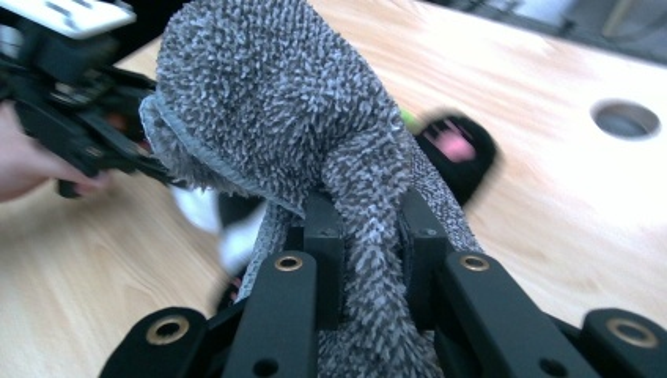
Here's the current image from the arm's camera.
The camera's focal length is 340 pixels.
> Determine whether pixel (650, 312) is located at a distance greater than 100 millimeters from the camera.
yes
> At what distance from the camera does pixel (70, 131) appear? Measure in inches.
8 inches
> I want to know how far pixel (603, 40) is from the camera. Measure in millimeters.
1261 millimeters
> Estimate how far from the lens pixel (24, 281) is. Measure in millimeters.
299 millimeters
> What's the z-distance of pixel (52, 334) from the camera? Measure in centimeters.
27 centimeters
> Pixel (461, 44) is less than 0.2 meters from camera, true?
no
